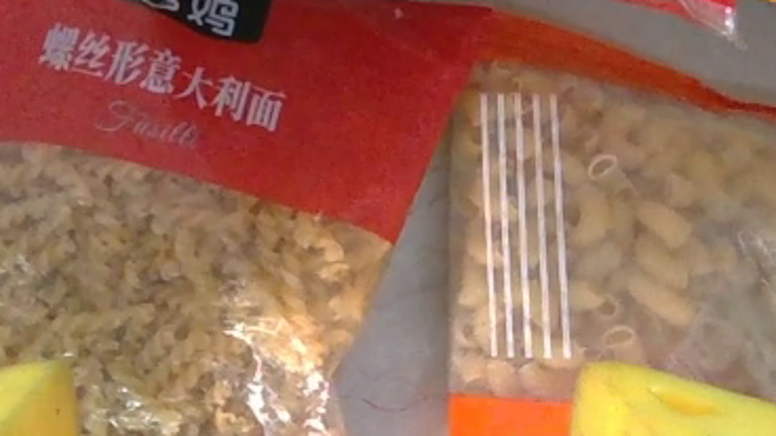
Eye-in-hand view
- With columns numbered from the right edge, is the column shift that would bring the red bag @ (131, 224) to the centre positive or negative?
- negative
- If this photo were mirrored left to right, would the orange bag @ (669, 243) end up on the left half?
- yes
